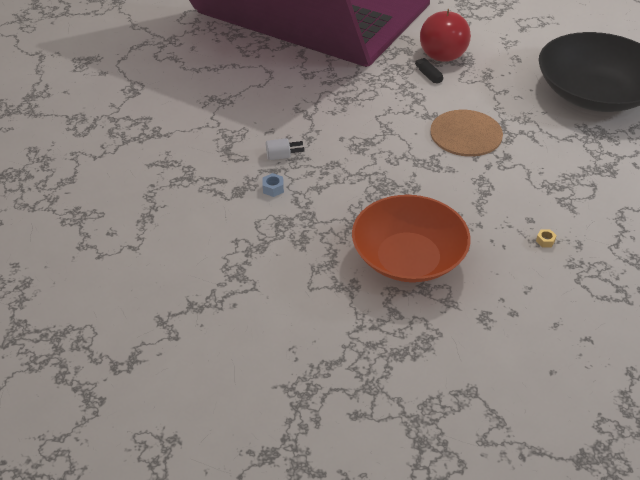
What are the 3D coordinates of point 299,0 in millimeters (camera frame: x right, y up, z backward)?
(-28, 326, -1103)

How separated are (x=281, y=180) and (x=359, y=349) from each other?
0.863ft

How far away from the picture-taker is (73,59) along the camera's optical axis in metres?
1.212

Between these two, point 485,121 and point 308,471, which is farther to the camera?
point 485,121

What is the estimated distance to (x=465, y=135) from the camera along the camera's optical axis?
1071 millimetres

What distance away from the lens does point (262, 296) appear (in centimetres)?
88.5

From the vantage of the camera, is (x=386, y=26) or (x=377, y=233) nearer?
(x=377, y=233)

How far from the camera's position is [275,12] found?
1.171 metres

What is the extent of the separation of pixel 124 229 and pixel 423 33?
0.522 metres

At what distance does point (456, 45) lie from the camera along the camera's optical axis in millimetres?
1157

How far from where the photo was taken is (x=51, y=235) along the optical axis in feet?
3.126

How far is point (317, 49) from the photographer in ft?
3.993

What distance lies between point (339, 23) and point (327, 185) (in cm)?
24.9

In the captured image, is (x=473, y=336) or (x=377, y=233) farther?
(x=377, y=233)

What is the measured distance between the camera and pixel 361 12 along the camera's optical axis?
127.5cm

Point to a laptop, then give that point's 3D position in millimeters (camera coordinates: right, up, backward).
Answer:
(323, 23), at (5, 303, -1131)

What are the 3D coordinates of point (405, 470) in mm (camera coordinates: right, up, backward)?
(78, -210, -738)

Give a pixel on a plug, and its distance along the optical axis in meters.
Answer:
(429, 70), 1.160 meters

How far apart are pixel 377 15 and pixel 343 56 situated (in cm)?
12.1
